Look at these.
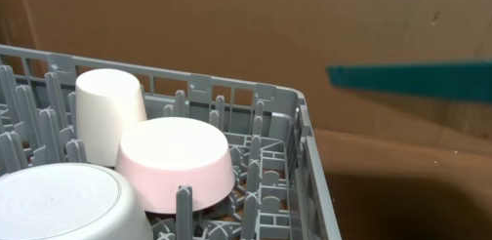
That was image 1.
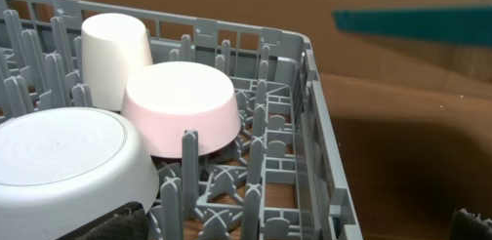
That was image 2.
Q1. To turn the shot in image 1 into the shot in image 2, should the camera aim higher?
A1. no

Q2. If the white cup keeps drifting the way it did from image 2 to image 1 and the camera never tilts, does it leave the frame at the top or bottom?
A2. bottom

